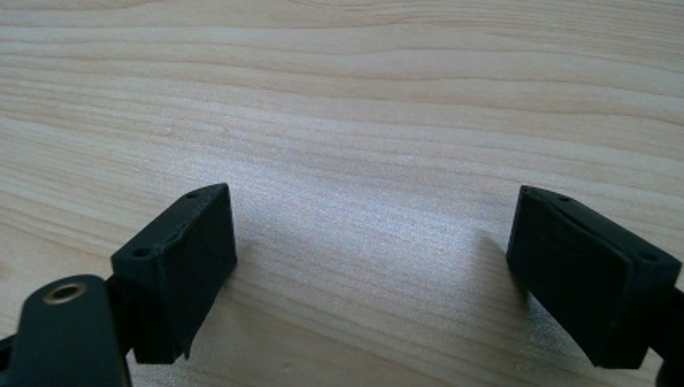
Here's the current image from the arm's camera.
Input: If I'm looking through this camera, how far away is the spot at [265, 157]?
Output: roughly 4.6 inches
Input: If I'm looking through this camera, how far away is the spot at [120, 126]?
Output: roughly 4.8 inches
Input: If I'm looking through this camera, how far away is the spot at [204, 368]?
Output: roughly 3.5 inches
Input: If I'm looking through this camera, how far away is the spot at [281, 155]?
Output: roughly 4.6 inches
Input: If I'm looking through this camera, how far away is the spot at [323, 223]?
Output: roughly 4.2 inches
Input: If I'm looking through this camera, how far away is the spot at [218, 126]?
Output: roughly 4.8 inches
